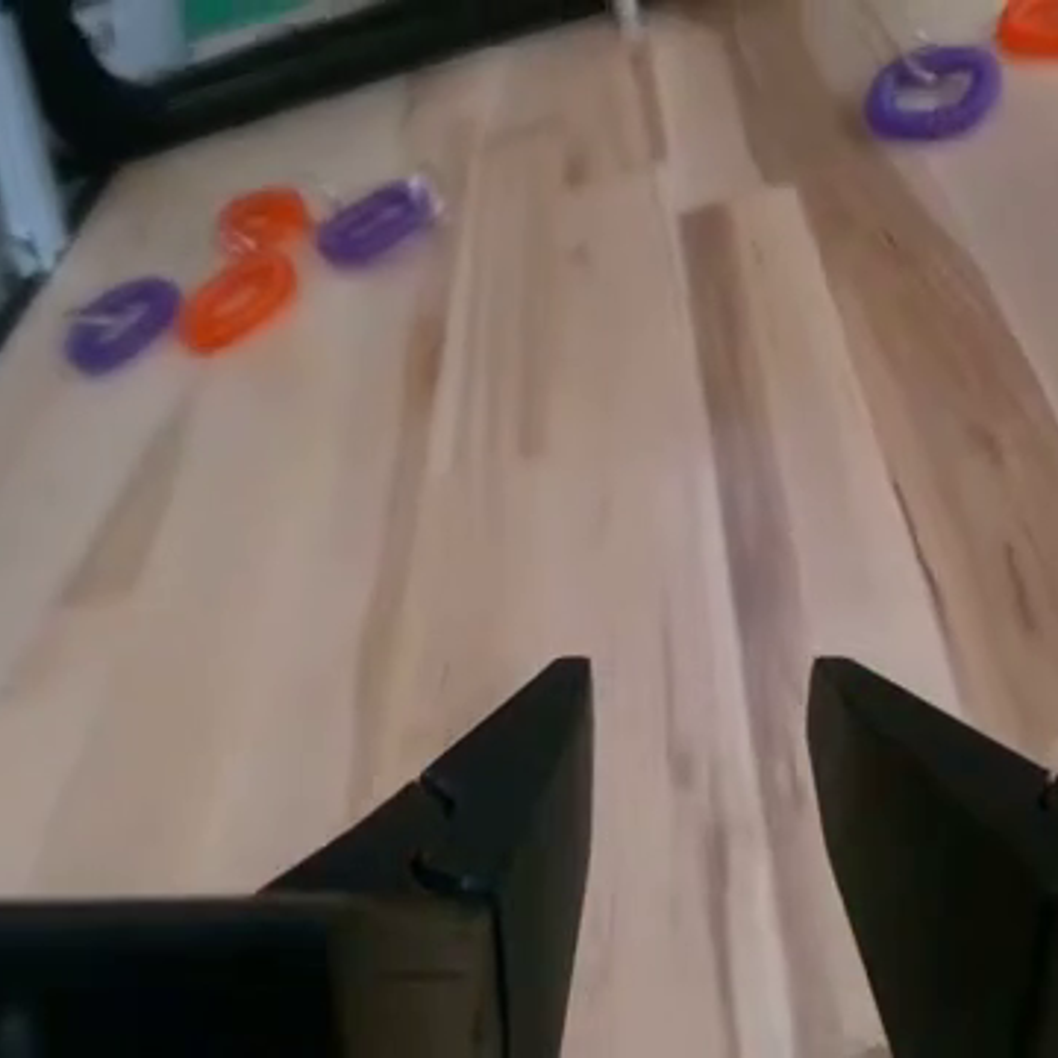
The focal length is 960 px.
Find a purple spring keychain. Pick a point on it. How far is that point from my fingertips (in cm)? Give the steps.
Where the fingertips would meet: pixel (712, 696), depth ≈ 10.9 cm
Purple spring keychain: pixel (944, 60), depth ≈ 35.7 cm
Forward = object depth − fingertip depth = 35.7 − 10.9 = 24.8 cm
Right of the fingertips ≈ 11.1 cm
Down from the fingertips ≈ -19.5 cm
Straight-line distance = √(forward² + right² + down²) = √(24.8² + 11.1² + (-19.5)²) = 33.4 cm
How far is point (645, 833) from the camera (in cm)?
19.8
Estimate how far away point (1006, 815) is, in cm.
6.8
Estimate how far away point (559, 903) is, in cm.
8.1
